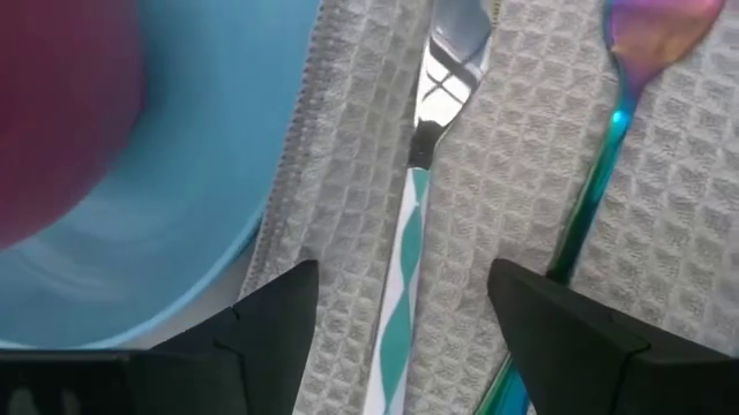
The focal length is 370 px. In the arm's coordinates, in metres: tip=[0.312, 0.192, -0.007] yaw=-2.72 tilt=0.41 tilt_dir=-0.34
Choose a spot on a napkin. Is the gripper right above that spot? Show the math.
Napkin: pixel (525, 196)
Spot straight below the gripper: (406, 273)
Offset right in the picture ≈ 0.032 m
Offset up in the picture ≈ 0.023 m
Picture right, in the arm's axes = (cos(yaw), sin(yaw)) = (cos(-2.72), sin(-2.72)) = (-0.912, -0.409)
Picture up, in the arm's axes = (-sin(yaw), cos(yaw)) = (0.409, -0.912)
Move = offset right × picture right + offset up × picture up = 0.032 × (-0.912, -0.409) + 0.023 × (0.409, -0.912) = (-0.020, -0.034) m
Target = tip + move = (0.312, 0.192) + (-0.020, -0.034) = (0.292, 0.158) m
Distance to move = √((-0.020)² + (-0.034)²) = 0.039 m
Lined up (within 0.02 m)? 0.039 ≥ 0.02, so no
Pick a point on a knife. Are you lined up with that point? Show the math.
Knife: pixel (416, 196)
Spot straight below the gripper: (406, 273)
Offset right in the picture ≈ 0.003 m
Offset up in the picture ≈ 0.023 m
Picture right, in the arm's axes = (cos(yaw), sin(yaw)) = (cos(-2.72), sin(-2.72)) = (-0.912, -0.409)
Picture up, in the arm's axes = (-sin(yaw), cos(yaw)) = (0.409, -0.912)
Move = offset right × picture right + offset up × picture up = 0.003 × (-0.912, -0.409) + 0.023 × (0.409, -0.912) = (0.007, -0.022) m
Target = tip + move = (0.312, 0.192) + (0.007, -0.022) = (0.319, 0.170) m
Distance to move = √(0.007² + (-0.022)²) = 0.023 m
Lined up (within 0.02 m)? 0.023 ≥ 0.02, so no
